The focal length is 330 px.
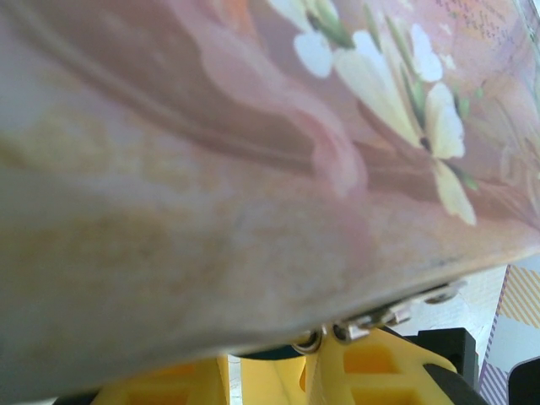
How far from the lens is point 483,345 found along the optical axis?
507mm

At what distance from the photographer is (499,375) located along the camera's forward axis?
1.814 feet

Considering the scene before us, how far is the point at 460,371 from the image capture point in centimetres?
13.7

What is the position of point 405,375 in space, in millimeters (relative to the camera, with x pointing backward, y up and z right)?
(-59, -31, 25)

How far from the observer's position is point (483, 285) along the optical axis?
0.461m

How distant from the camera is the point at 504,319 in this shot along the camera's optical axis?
0.556m

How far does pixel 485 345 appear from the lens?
510mm

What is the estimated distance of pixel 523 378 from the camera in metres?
0.107

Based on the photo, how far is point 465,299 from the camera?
42.8 centimetres

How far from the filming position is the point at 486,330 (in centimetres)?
49.9

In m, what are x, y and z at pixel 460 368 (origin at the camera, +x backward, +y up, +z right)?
(-0.138, -0.069, 0.082)

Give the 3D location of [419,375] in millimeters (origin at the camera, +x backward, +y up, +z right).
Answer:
(-59, -31, 28)
